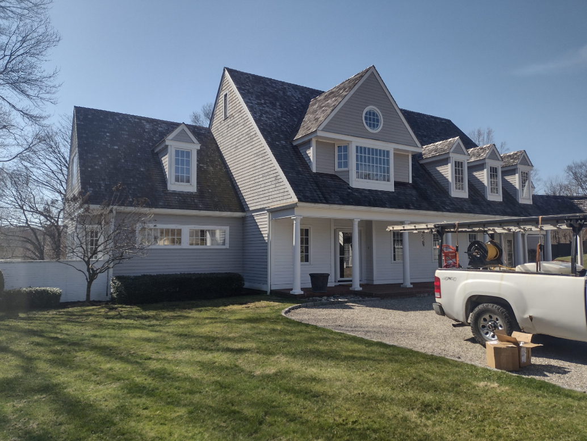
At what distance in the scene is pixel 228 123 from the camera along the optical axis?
62.1 ft

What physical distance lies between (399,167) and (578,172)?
157 feet

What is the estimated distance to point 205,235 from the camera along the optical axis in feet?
54.1

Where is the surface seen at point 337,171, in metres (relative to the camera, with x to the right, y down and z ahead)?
(1.70, -1.87, 16.16)

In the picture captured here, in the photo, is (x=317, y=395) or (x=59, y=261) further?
(x=59, y=261)

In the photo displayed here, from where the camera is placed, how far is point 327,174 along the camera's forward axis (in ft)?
52.2

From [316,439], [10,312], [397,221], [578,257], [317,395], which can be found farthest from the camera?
[397,221]

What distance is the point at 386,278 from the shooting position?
1798 centimetres

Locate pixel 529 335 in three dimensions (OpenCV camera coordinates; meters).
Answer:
(3.59, 1.74, 6.36)

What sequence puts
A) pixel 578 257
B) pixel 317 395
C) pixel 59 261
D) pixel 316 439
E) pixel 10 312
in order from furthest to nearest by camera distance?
pixel 59 261, pixel 10 312, pixel 578 257, pixel 317 395, pixel 316 439

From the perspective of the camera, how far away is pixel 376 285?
17.3 meters

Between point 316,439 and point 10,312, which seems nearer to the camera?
point 316,439

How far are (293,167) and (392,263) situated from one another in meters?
6.58

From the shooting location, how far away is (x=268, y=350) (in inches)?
274

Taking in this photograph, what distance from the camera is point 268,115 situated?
56.8 ft

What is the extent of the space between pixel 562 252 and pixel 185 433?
1290 inches

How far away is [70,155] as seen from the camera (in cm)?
1906

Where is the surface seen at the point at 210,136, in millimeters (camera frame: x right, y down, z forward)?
(-4056, -4112, 20438)

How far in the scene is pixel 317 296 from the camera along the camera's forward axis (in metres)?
14.1

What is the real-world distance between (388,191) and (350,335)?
9.46 meters

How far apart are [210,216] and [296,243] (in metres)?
4.19

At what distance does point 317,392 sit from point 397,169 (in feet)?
47.4

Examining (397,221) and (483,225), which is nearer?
(483,225)
